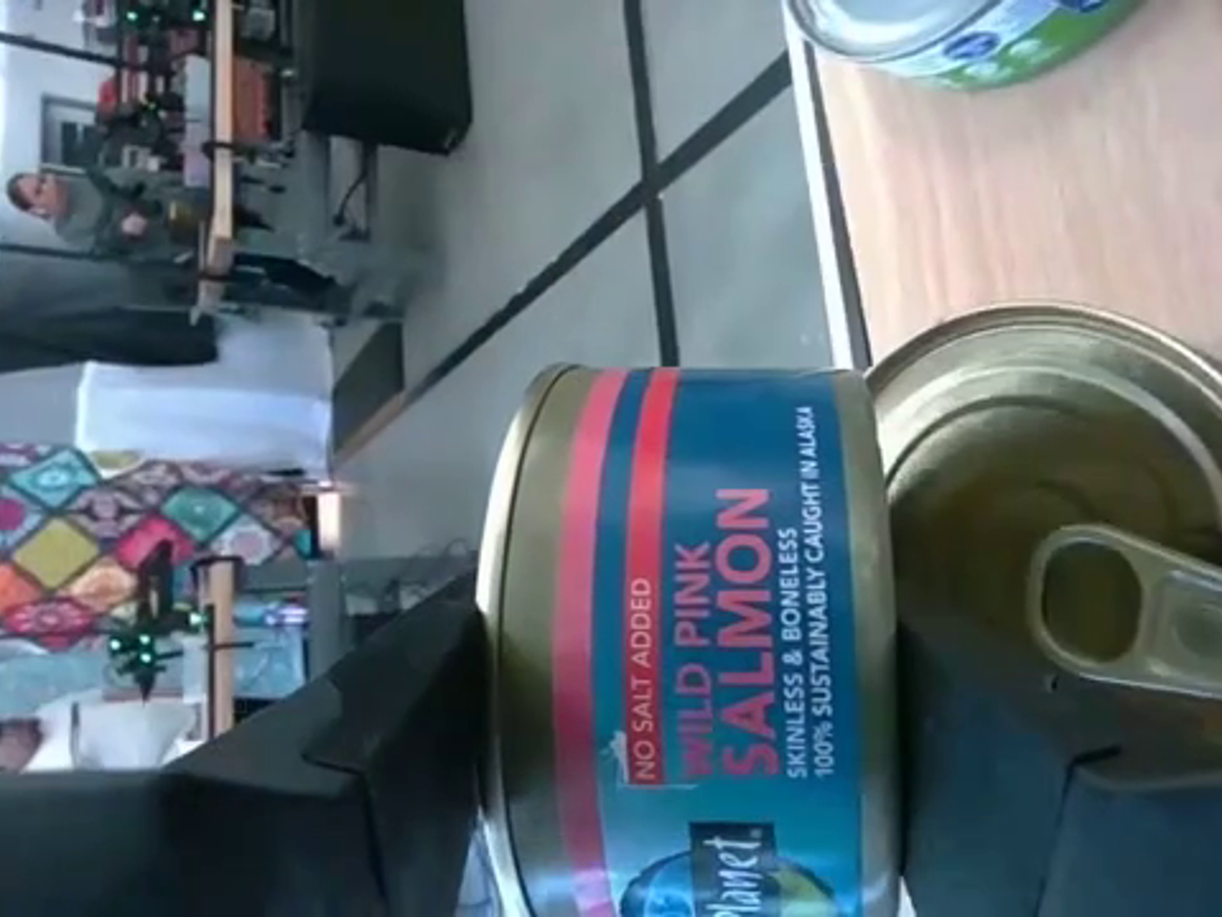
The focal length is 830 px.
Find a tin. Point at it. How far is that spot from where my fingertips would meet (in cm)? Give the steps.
Where the fingertips would meet: at (672, 611), depth ≈ 11.0 cm
Tin: at (688, 785), depth ≈ 8.4 cm
Forward = object depth − fingertip depth = 8.4 − 11.0 = -2.6 cm
Right of the fingertips ≈ -0.1 cm
Down from the fingertips ≈ 1.3 cm
Total distance = √(forward² + right² + down²) = √((-2.6)² + (-0.1)² + 1.3²) = 2.9 cm
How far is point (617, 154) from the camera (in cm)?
211.2
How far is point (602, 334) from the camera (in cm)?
216.3
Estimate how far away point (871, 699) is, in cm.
8.2
